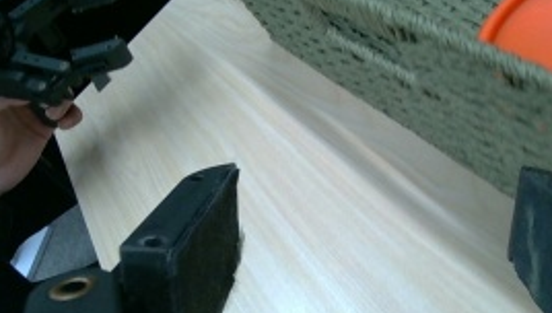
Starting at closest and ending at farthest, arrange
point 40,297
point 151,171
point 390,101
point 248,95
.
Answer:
point 40,297
point 390,101
point 248,95
point 151,171

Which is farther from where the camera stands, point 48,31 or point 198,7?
point 198,7

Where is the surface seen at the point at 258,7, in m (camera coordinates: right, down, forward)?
(-0.013, -0.118, 0.360)

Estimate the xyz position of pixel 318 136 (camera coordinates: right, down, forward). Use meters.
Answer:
(0.032, -0.015, 0.333)

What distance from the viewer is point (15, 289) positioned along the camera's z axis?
51.7cm

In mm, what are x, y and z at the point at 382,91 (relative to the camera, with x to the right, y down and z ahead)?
(66, -40, 270)

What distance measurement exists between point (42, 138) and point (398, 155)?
0.375m

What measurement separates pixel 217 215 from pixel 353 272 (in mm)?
194

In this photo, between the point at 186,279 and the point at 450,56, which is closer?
the point at 186,279

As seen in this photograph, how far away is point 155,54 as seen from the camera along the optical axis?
55.1 centimetres

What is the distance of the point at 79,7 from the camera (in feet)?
1.425

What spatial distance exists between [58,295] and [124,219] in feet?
1.215

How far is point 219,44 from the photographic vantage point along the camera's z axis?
18.93 inches

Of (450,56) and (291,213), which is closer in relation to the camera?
(450,56)

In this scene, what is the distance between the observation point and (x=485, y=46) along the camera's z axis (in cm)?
14.2

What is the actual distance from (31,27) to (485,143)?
393mm

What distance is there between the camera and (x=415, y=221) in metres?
0.256

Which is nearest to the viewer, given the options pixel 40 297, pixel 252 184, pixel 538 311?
pixel 40 297

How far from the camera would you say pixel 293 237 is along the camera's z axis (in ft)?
0.988

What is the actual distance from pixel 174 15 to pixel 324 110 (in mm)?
315

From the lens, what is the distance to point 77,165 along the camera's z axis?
0.521 meters

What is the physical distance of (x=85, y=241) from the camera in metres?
1.713

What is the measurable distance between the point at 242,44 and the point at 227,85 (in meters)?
0.052
